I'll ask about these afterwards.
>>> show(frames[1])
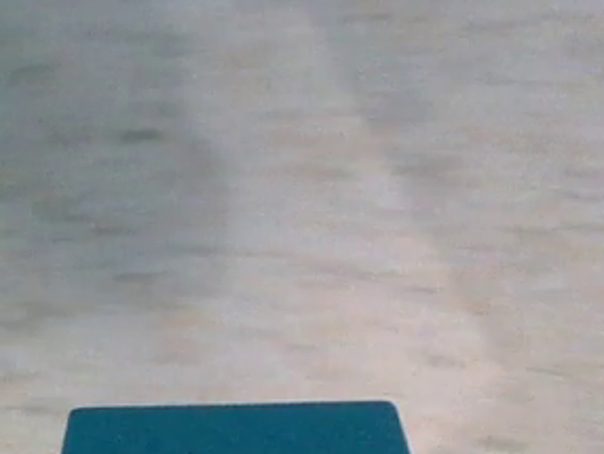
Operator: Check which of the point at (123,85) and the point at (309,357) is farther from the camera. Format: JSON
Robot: {"answer": "point at (309,357)"}
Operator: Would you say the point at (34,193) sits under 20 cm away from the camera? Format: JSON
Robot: {"answer": true}
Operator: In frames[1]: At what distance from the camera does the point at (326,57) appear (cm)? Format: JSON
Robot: {"answer_cm": 12.2}
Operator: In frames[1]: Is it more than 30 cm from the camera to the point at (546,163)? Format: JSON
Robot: {"answer": false}
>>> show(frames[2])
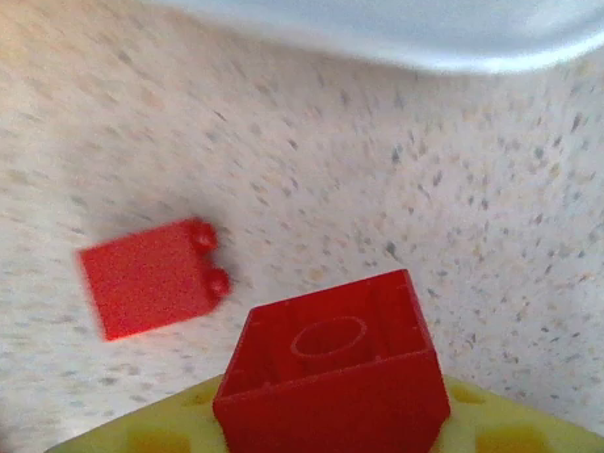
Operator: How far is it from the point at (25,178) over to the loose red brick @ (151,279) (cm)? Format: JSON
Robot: {"answer_cm": 6.1}
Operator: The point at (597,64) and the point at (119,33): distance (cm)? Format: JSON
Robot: {"answer_cm": 16.1}
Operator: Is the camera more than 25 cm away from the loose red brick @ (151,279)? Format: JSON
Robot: {"answer": false}
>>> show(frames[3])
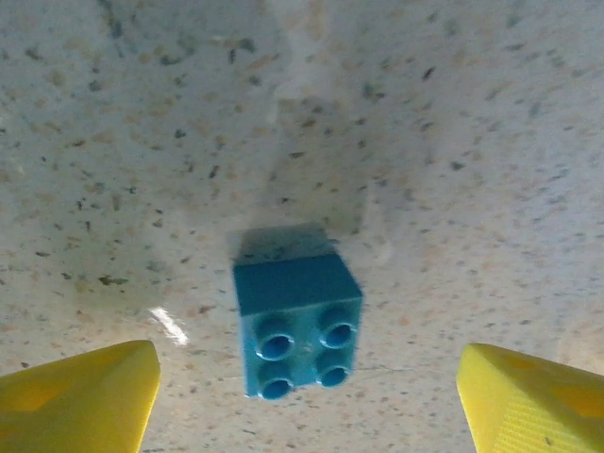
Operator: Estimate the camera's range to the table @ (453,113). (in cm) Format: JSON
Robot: {"answer_cm": 9.5}
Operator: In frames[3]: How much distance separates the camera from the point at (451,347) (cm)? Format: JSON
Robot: {"answer_cm": 14.8}
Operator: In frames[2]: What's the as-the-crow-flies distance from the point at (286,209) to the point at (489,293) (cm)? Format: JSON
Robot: {"answer_cm": 7.5}
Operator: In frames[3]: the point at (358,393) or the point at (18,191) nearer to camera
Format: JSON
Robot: {"answer": "point at (18,191)"}
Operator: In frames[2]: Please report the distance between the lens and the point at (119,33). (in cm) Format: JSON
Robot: {"answer_cm": 17.5}
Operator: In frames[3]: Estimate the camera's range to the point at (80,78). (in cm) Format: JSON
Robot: {"answer_cm": 6.9}
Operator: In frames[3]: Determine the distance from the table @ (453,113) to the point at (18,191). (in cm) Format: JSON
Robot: {"answer_cm": 10.3}
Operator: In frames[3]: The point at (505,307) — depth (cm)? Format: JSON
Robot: {"answer_cm": 14.5}
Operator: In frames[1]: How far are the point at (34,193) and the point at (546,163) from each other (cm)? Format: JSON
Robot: {"answer_cm": 8.1}
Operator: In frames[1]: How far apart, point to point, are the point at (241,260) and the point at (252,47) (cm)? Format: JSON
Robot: {"answer_cm": 3.2}
